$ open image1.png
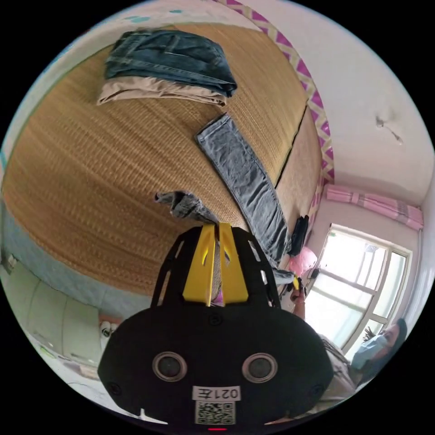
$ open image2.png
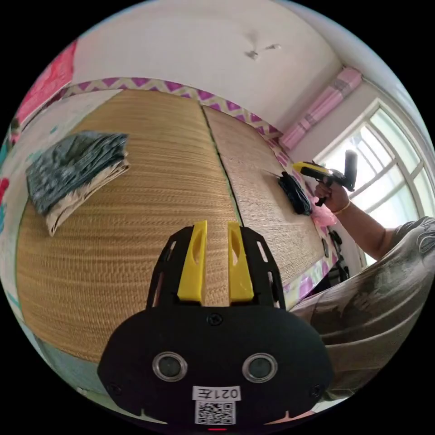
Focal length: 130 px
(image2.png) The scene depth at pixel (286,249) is 62.4 centimeters.
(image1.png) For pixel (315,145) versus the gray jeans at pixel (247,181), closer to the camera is the gray jeans at pixel (247,181).
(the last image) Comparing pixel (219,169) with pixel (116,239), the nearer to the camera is pixel (116,239).
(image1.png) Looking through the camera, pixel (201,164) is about 35.6 centimeters away.
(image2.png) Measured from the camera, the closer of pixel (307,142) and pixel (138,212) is pixel (138,212).
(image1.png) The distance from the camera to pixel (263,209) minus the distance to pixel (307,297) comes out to -76.0 centimeters.
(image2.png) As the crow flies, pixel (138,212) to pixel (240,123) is 171.4 centimeters.
